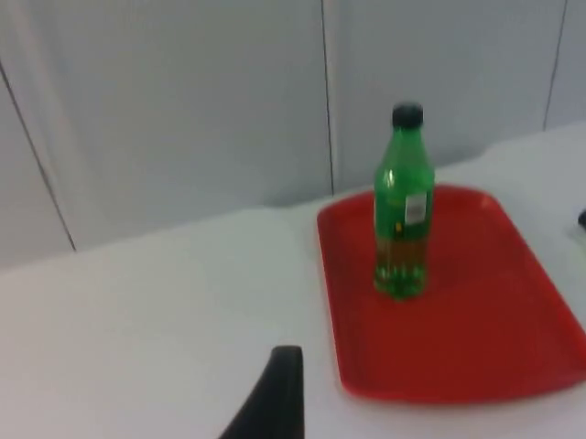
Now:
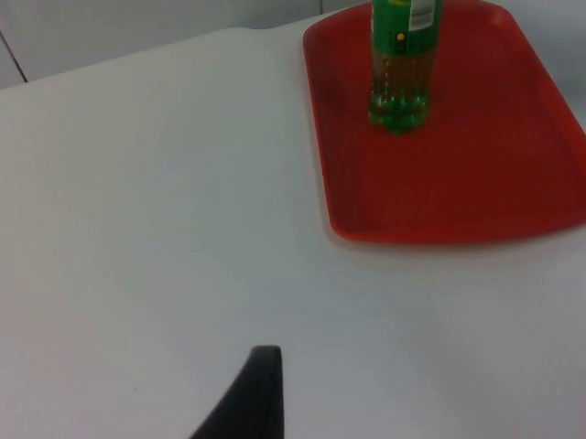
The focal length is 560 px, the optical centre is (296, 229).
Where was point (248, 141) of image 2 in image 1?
[268, 305]
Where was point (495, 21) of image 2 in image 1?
[483, 206]
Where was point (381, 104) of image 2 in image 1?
[385, 276]
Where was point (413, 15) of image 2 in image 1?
[408, 210]
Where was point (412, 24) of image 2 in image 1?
[407, 216]
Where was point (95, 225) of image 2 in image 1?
[129, 382]
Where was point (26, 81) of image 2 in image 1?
[75, 251]
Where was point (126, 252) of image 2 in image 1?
[155, 409]
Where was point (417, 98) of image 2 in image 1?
[417, 271]
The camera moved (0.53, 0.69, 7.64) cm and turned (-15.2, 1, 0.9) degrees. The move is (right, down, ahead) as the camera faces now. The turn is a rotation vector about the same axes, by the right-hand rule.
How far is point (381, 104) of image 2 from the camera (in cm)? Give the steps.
Same point in image 1: (385, 276)
Lens distortion: small
Without the rotation = (385, 276) rotated by (15.2, -1, -0.9) degrees = (376, 125)
Parallax in y = 125 - 104 = 21 px
Pixels from centre = 125 - 229 = -104 px
Depth = (focal length * move down - pixels from centre * move ahead) / parallax = (560 * 0.69 - (-104) * 7.64) / 21 = (386.4 - (-794.56)) / 21 = 1180.96 / 21 = 56.2 cm
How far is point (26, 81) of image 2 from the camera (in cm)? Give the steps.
Same point in image 1: (75, 251)
Lens distortion: small
Without the rotation = (75, 251) rotated by (15.2, -1, -0.9) degrees = (57, 104)
Parallax in x = 57 - 26 = 31 px
Pixels from centre = 57 - 296 = -239 px
Depth = (focal length * move right - pixels from centre * move ahead) / parallax = (560 * 0.53 - (-239) * 7.64) / 31 = (296.8 - (-1825.96)) / 31 = 2122.76 / 31 = 68.5 cm
